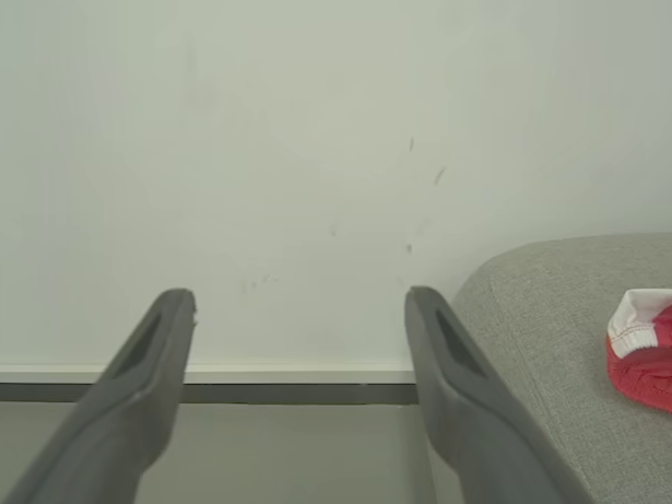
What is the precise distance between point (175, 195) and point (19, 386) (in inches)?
16.68

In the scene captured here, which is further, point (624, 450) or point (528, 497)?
point (624, 450)

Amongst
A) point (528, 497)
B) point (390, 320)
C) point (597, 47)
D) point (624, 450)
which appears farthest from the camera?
point (390, 320)

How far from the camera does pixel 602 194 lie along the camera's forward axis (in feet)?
1.984

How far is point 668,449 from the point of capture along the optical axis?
0.272 m

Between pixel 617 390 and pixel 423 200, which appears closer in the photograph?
pixel 617 390

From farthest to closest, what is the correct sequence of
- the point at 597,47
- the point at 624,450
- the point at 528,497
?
the point at 597,47, the point at 624,450, the point at 528,497

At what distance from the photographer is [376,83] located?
1.843ft

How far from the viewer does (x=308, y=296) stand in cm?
67.9

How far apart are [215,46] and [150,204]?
20.0 cm

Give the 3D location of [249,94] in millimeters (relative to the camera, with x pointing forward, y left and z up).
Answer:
(572, 91, 167)

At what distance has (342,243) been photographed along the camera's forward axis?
2.116 ft

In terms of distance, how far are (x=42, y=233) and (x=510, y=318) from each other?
56.6cm

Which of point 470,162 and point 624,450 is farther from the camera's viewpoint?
point 470,162

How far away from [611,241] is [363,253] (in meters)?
0.274

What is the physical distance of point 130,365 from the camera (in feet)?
0.288

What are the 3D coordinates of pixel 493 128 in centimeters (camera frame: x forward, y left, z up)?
(57.7, -16.7, 13.1)

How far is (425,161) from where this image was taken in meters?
0.597

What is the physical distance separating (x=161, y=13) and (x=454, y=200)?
36.6 cm

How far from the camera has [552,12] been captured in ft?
1.724

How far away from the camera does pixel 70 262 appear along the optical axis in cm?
67.4

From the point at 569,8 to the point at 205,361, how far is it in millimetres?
598

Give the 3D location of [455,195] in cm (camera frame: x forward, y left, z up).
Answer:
(61.1, -13.5, 6.5)
